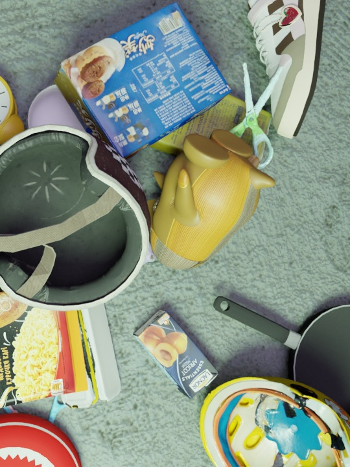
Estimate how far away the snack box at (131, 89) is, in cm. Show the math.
Opposite edges: (80, 119), (202, 43)
Real size ≈ 20.7 cm
Size in pixels = √((202 - 80)² + (119 - 43)²) = 144 px
Focal length ≈ 590 px
Depth = focal length · real size / size in pixels = 590 · 20.7 / 144 = 84.8 cm
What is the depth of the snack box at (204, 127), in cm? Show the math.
Opposite edges: (151, 146), (271, 116)
Real size ≈ 19.6 cm
Size in pixels = √((271 - 151)² + (146 - 116)²) = 124 px
Depth = focal length · real size / size in pixels = 590 · 19.6 / 124 = 93.3 cm
